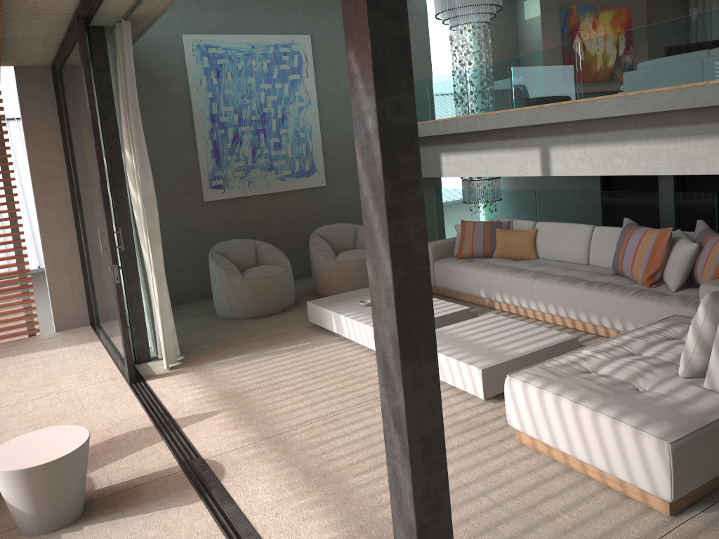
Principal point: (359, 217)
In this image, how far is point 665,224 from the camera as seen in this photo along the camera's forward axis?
6248mm

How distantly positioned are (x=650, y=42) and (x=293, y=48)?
450cm

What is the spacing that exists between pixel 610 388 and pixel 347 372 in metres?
2.21

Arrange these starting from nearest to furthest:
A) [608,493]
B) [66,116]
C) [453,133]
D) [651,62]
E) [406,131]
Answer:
1. [406,131]
2. [608,493]
3. [651,62]
4. [66,116]
5. [453,133]

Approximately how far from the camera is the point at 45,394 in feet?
16.6

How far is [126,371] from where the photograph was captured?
512cm

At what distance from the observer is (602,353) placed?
141 inches

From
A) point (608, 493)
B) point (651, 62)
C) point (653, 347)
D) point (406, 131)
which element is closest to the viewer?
point (406, 131)

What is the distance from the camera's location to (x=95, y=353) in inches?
239

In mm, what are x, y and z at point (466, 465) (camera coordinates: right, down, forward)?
(568, 1318, 3293)

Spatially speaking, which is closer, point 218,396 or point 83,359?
point 218,396

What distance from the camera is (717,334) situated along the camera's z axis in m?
2.97

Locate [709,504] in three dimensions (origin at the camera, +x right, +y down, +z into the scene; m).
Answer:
(1.56, 1.28, 2.76)

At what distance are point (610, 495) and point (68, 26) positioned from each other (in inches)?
202

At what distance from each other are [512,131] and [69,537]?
19.2ft

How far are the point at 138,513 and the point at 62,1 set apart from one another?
11.2ft

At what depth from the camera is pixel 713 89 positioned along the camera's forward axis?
486cm

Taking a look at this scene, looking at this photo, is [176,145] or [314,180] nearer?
[176,145]

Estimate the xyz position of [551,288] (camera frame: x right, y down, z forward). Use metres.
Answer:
(1.67, 0.61, 5.39)

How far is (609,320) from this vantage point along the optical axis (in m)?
4.90

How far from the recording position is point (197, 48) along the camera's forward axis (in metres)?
7.64

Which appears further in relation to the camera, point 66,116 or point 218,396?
point 66,116

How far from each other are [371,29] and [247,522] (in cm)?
247
